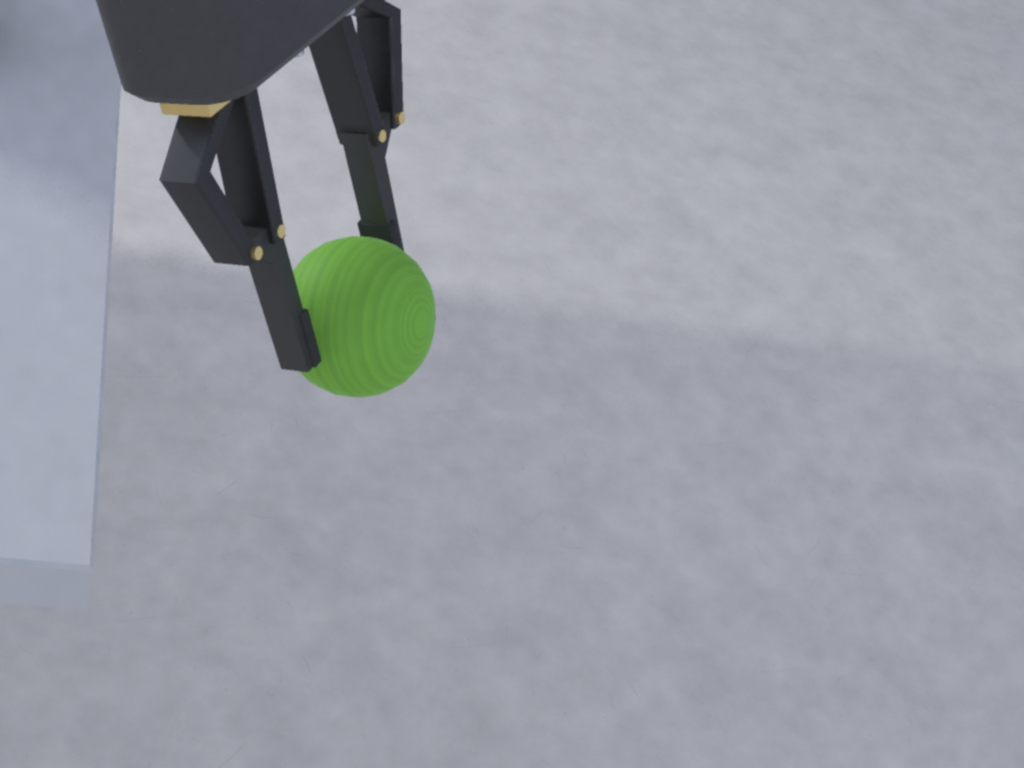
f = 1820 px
| measured depth of point <380, 390> | 26.5 inches |
| d(point <830, 420>, point <380, 69>) | 57.9 inches |
| distance camera to point <150, 112> | 84.6 inches |
| point <189, 31> distance from point <380, 390> | 6.6 inches |
